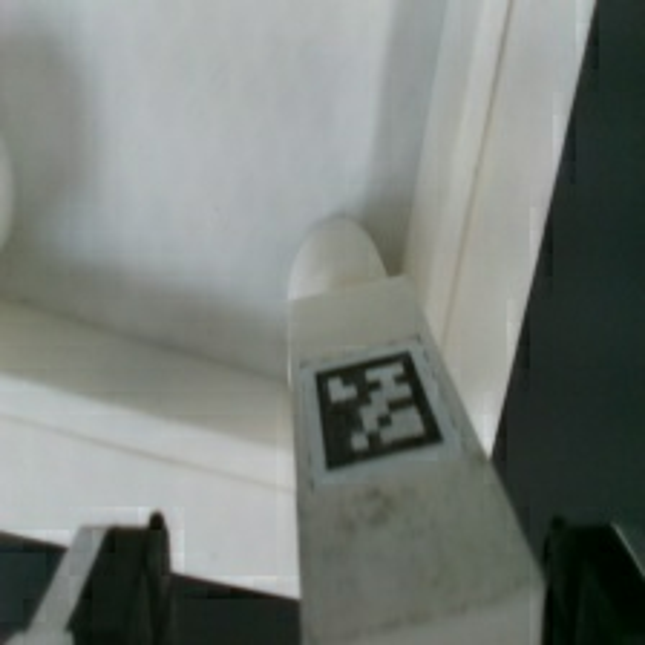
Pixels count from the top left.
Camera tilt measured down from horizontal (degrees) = 67
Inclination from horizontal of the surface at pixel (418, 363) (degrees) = 88
